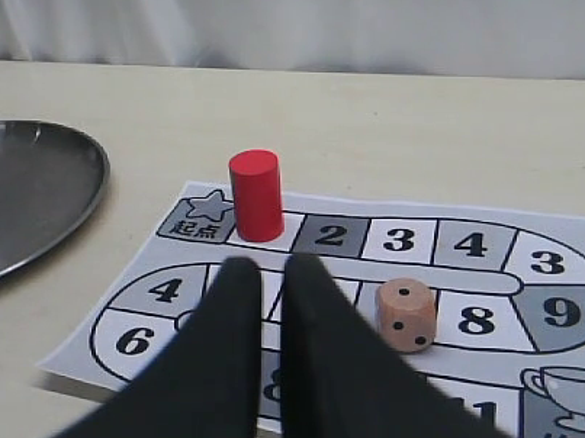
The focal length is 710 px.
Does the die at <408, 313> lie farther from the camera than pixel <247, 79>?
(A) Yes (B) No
B

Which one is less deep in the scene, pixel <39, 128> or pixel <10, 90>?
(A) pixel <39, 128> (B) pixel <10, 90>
A

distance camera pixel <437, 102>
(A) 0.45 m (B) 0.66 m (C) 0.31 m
B

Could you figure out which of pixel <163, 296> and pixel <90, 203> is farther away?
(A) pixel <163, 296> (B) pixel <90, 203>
B

